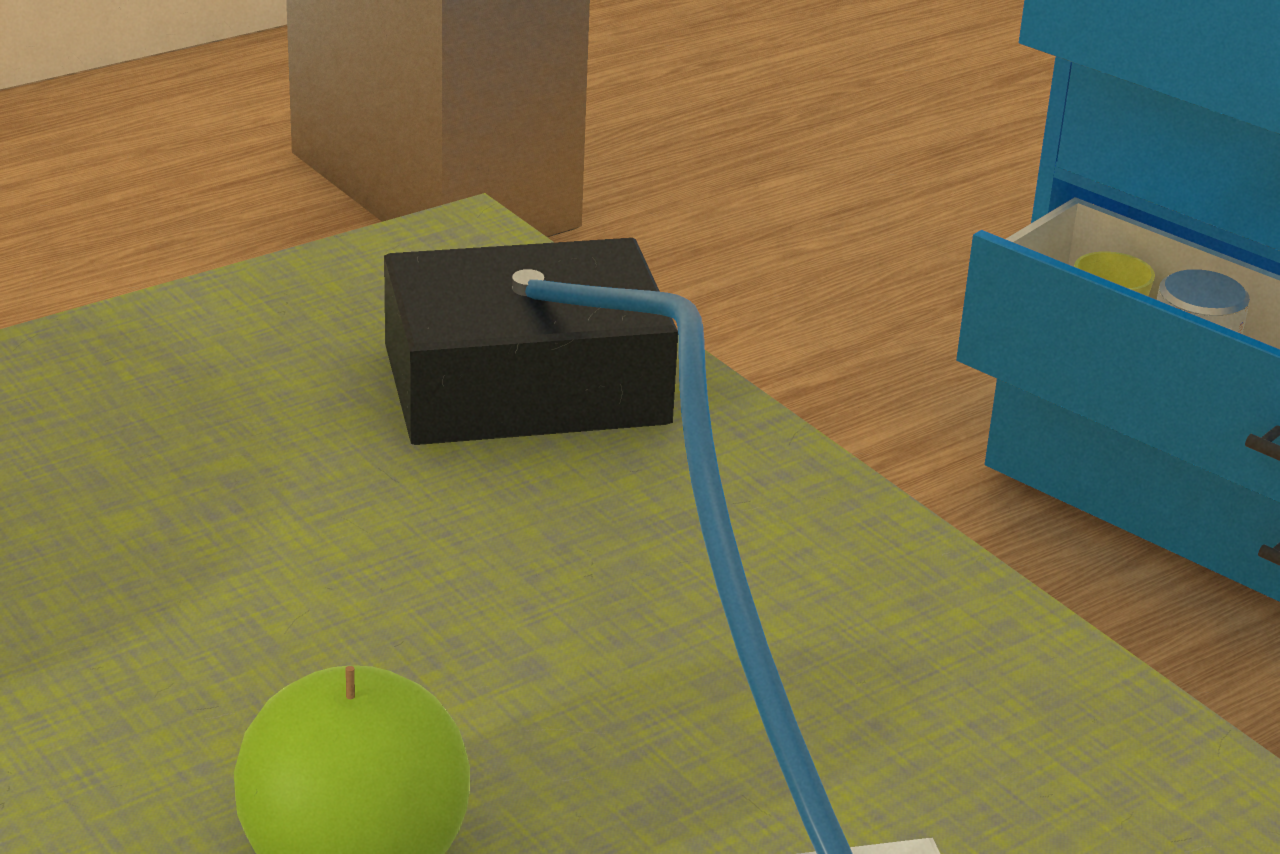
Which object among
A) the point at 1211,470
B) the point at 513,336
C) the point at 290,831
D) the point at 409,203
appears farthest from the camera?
the point at 409,203

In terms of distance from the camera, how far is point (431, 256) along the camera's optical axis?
0.954 metres

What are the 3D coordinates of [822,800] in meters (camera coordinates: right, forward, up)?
(0.042, 0.561, -0.087)

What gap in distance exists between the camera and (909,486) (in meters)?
2.222

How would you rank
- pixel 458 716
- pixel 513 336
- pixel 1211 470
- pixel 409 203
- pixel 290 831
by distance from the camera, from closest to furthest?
1. pixel 290 831
2. pixel 458 716
3. pixel 513 336
4. pixel 1211 470
5. pixel 409 203

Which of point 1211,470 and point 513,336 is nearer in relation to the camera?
point 513,336

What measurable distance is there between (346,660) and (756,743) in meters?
0.140

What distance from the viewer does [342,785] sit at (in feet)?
2.214

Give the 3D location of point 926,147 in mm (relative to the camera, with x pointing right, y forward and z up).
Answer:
(336, 2832, 327)

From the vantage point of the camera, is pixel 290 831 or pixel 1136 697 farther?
pixel 1136 697

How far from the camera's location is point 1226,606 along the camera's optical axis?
6.842 ft

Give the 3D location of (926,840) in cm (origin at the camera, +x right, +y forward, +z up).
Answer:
(6.8, 57.5, -9.8)

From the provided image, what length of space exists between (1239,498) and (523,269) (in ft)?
4.068

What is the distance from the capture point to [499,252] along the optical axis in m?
0.959

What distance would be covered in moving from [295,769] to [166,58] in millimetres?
2384

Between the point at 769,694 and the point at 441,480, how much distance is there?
34.5 cm

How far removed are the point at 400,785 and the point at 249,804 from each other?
45mm

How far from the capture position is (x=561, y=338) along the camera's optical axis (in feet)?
2.977

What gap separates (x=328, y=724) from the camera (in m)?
0.683

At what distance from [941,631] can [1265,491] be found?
1172mm

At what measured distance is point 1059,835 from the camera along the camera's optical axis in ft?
2.459

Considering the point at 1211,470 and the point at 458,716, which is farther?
the point at 1211,470

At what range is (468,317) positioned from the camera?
91.5cm
